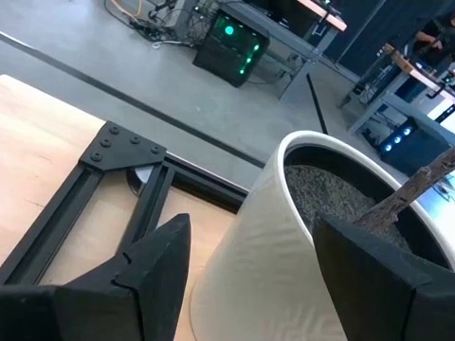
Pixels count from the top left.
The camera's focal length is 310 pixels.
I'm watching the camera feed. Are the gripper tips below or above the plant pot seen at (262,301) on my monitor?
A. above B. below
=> A
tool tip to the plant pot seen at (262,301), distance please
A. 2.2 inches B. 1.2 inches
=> A
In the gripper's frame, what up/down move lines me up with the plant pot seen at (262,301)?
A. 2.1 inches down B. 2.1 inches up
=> A
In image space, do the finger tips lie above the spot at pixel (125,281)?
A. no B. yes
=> B
